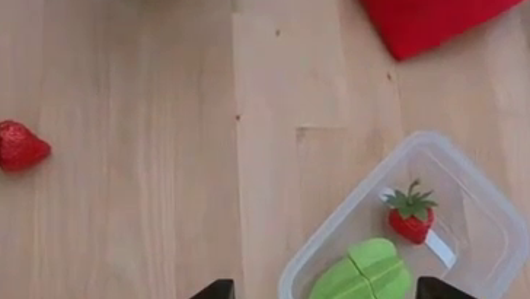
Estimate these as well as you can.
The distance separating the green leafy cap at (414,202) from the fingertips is 27 centimeters.
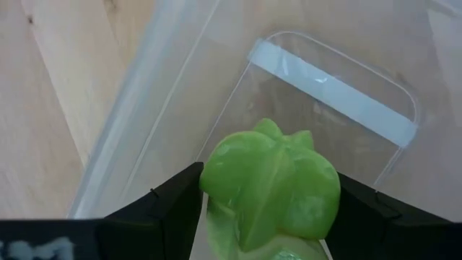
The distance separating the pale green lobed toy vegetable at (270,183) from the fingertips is 3 centimeters.
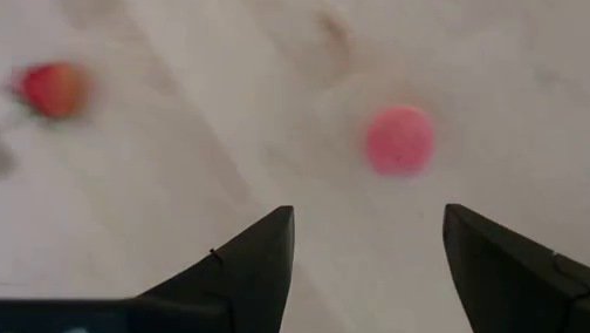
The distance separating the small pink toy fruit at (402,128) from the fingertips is 8 centimeters.
